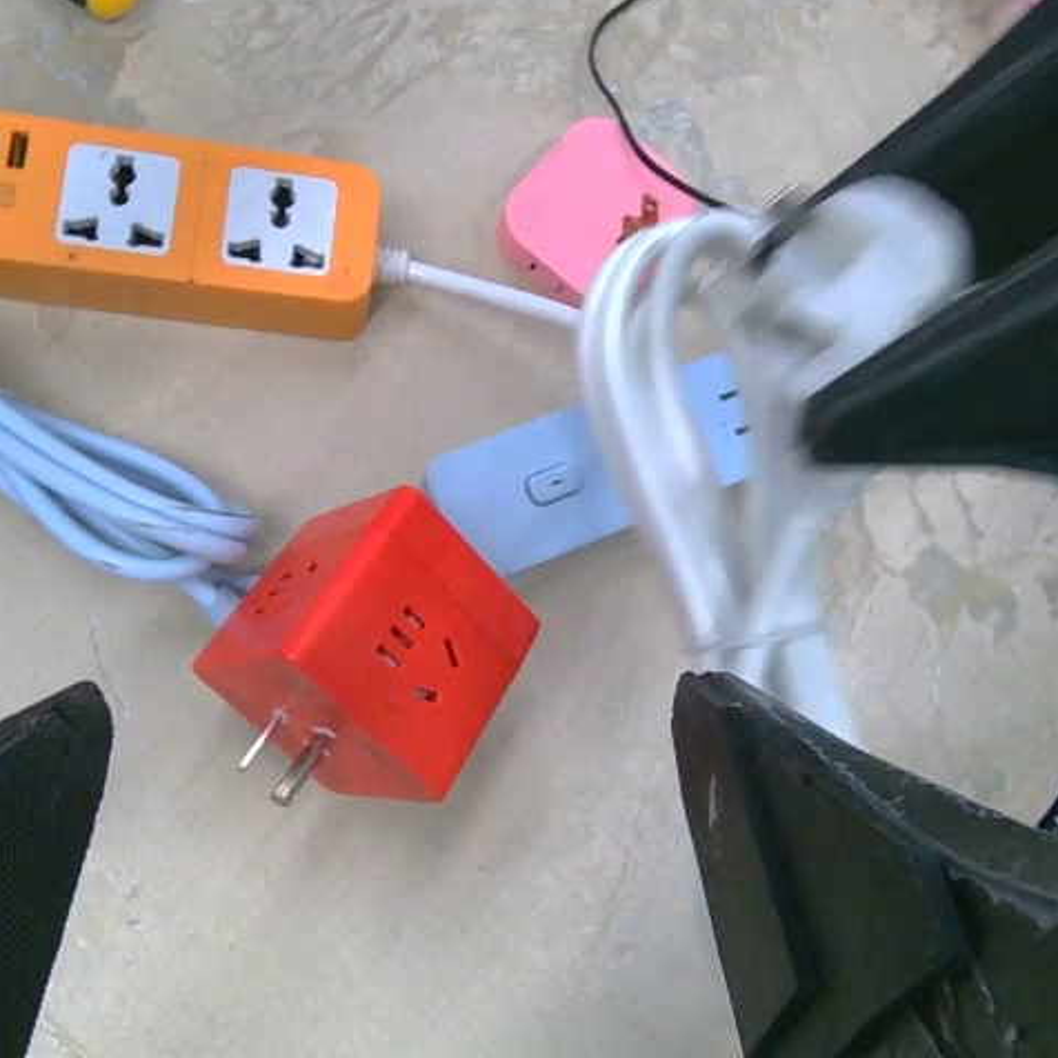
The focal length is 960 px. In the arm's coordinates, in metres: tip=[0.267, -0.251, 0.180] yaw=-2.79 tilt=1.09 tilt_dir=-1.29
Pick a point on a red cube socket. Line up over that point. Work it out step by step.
Red cube socket: pixel (367, 652)
Where the gripper would land: (369, 717)
Error right in the picture ≈ -0.001 m
Error up in the picture ≈ 0.015 m
Picture right, in the arm's axes = (cos(yaw), sin(yaw)) = (cos(-2.79), sin(-2.79)) = (-0.939, -0.344)
Picture up, in the arm's axes = (-sin(yaw), cos(yaw)) = (0.344, -0.939)
Move = error right × picture right + error up × picture up = -0.001 × (-0.939, -0.344) + 0.015 × (0.344, -0.939) = (0.006, -0.014) m
Target = tip + move = (0.267, -0.251) + (0.006, -0.014) = (0.273, -0.265) m
Length of the move = √(0.006² + (-0.014)²) = 0.015 m
Already lined up (within 0.02 m)? 0.015 < 0.02, so yes
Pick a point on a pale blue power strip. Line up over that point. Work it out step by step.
Pale blue power strip: pixel (523, 492)
Where the gripper would land: (369, 717)
Error right in the picture ≈ 0.050 m
Error up in the picture ≈ 0.073 m
Picture right, in the arm's axes = (cos(yaw), sin(yaw)) = (cos(-2.79), sin(-2.79)) = (-0.939, -0.344)
Picture up, in the arm's axes = (-sin(yaw), cos(yaw)) = (0.344, -0.939)
Move = error right × picture right + error up × picture up = 0.050 × (-0.939, -0.344) + 0.073 × (0.344, -0.939) = (-0.022, -0.086) m
Target = tip + move = (0.267, -0.251) + (-0.022, -0.086) = (0.245, -0.337) m
Length of the move = √((-0.022)² + (-0.086)²) = 0.089 m
Already lined up (within 0.02 m)? 0.089 ≥ 0.02, so no
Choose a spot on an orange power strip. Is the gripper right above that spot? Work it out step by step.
Orange power strip: pixel (27, 207)
Where the gripper would land: (369, 717)
Error right in the picture ≈ -0.105 m
Error up in the picture ≈ 0.152 m
Picture right, in the arm's axes = (cos(yaw), sin(yaw)) = (cos(-2.79), sin(-2.79)) = (-0.939, -0.344)
Picture up, in the arm's axes = (-sin(yaw), cos(yaw)) = (0.344, -0.939)
Move = error right × picture right + error up × picture up = -0.105 × (-0.939, -0.344) + 0.152 × (0.344, -0.939) = (0.151, -0.107) m
Target = tip + move = (0.267, -0.251) + (0.151, -0.107) = (0.418, -0.358) m
Length of the move = √(0.151² + (-0.107)²) = 0.185 m
Lined up (within 0.02 m)? 0.185 ≥ 0.02, so no
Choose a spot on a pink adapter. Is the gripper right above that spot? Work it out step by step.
Pink adapter: pixel (590, 196)
Where the gripper would land: (369, 717)
Error right in the picture ≈ 0.077 m
Error up in the picture ≈ 0.186 m
Picture right, in the arm's axes = (cos(yaw), sin(yaw)) = (cos(-2.79), sin(-2.79)) = (-0.939, -0.344)
Picture up, in the arm's axes = (-sin(yaw), cos(yaw)) = (0.344, -0.939)
Move = error right × picture right + error up × picture up = 0.077 × (-0.939, -0.344) + 0.186 × (0.344, -0.939) = (-0.008, -0.201) m
Target = tip + move = (0.267, -0.251) + (-0.008, -0.201) = (0.259, -0.452) m
Length of the move = √((-0.008)² + (-0.201)²) = 0.201 m
Lined up (within 0.02 m)? 0.201 ≥ 0.02, so no
